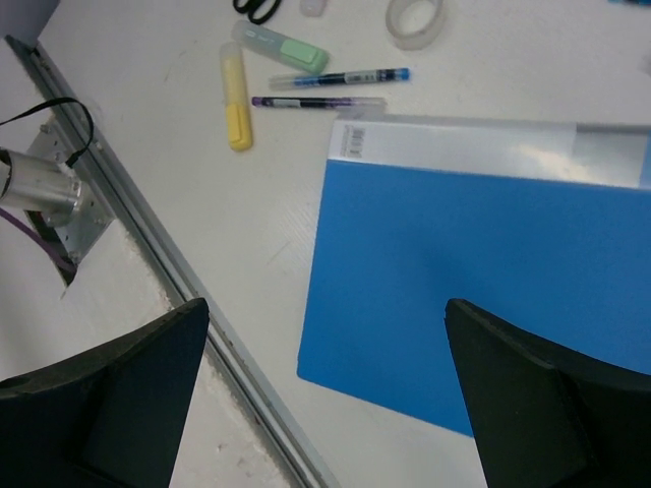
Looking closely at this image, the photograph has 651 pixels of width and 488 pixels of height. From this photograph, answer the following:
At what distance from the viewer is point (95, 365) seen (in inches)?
3.38

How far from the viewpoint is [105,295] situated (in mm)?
473

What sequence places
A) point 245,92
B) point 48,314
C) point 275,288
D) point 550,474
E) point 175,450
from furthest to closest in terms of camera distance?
point 48,314, point 245,92, point 275,288, point 175,450, point 550,474

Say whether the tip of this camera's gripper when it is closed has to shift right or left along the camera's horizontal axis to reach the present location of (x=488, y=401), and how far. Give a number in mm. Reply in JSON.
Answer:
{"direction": "right", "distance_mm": 46}

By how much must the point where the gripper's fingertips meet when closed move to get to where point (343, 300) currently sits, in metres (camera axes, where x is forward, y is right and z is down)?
(0.201, 0.013, 0.023)

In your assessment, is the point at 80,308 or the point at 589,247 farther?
the point at 80,308

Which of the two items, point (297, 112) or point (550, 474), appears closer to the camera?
point (550, 474)

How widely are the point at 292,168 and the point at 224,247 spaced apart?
0.11 meters

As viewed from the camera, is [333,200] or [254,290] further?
[254,290]

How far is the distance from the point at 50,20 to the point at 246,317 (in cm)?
54.4

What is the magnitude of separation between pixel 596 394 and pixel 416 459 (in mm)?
292

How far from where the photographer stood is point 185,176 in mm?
442

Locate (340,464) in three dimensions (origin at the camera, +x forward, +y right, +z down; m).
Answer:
(0.344, 0.008, 0.188)

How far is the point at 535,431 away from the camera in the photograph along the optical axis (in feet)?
0.28

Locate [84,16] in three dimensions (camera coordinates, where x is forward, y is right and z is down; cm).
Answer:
(54.2, -33.7, -31.5)

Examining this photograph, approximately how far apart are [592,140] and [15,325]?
2.274 ft

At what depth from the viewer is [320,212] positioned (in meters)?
0.36

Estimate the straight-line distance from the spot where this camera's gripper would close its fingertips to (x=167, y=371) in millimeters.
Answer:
58

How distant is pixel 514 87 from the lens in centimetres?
31.1

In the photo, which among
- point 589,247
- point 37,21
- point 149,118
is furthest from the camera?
point 37,21

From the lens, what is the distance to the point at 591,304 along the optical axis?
0.27 metres

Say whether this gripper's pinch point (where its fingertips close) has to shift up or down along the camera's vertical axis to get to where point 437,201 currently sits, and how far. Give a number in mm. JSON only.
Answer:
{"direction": "up", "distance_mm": 59}

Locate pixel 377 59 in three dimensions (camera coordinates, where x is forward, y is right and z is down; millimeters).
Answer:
(360, 43, -170)

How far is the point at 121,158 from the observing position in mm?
488

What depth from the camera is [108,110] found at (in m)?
0.51

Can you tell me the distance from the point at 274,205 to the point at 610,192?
275 mm

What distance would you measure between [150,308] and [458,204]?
0.34 meters
